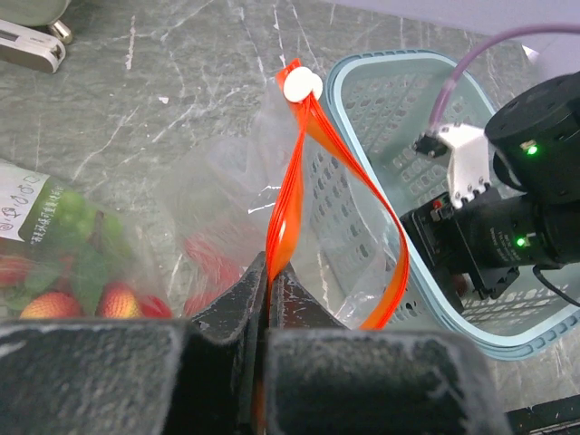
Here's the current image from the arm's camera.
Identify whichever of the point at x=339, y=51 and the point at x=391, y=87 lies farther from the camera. The point at x=339, y=51.
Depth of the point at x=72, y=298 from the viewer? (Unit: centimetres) 25.8 cm.
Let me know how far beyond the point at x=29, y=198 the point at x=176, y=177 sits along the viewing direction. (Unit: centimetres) 13.3 cm.
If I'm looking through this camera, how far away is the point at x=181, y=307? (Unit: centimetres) 36.5 cm.
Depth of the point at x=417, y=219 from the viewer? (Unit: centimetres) 30.7 cm.
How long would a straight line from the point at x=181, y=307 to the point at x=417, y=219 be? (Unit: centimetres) 24.7 cm.
